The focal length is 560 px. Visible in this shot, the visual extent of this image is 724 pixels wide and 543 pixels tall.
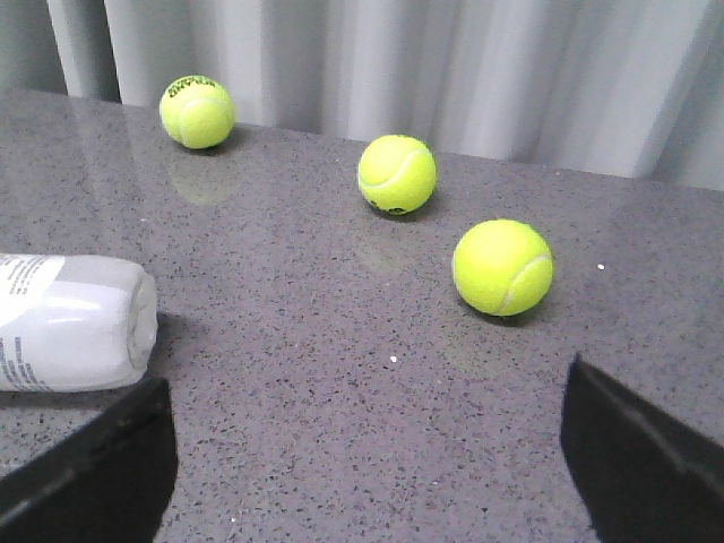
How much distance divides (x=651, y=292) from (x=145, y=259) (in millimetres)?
383

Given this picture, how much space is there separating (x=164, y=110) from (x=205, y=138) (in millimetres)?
44

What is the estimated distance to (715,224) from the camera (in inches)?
20.44

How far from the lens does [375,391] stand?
33.2cm

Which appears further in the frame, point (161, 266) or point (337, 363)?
point (161, 266)

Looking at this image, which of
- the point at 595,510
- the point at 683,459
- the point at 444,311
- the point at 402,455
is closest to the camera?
the point at 683,459

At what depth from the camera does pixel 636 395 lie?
0.099 m

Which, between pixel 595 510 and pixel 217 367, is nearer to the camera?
pixel 595 510

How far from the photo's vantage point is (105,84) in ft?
2.097

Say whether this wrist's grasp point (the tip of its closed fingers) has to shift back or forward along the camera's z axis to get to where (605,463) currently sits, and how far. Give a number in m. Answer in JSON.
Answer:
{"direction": "back", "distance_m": 0.019}

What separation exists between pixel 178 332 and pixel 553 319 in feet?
0.842

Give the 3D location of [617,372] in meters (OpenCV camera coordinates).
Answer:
(0.166, 0.073, 0.361)

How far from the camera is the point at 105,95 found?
64.6cm

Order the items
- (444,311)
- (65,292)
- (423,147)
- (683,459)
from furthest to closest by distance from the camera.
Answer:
1. (423,147)
2. (444,311)
3. (65,292)
4. (683,459)

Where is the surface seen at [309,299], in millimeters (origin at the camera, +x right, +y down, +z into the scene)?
(-35, 29, 393)

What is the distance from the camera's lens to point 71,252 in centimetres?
41.6

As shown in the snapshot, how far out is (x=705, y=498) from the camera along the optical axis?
7.1 cm

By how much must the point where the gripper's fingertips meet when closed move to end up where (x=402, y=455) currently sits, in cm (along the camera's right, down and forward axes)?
(2.1, 7.4, 18.4)

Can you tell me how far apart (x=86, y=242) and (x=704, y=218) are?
0.541m

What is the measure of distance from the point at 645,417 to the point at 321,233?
14.97 inches

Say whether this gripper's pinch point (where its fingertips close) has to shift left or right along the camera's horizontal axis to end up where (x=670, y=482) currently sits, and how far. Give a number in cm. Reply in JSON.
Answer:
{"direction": "right", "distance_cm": 4.1}

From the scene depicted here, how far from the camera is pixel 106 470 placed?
8.7cm

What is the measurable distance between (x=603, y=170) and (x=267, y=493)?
492mm

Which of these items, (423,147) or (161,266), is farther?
(423,147)

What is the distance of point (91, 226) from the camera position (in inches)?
17.44

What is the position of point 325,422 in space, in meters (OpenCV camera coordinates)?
(-0.019, 0.092, 0.313)

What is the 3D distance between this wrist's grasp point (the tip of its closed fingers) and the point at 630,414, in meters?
0.049
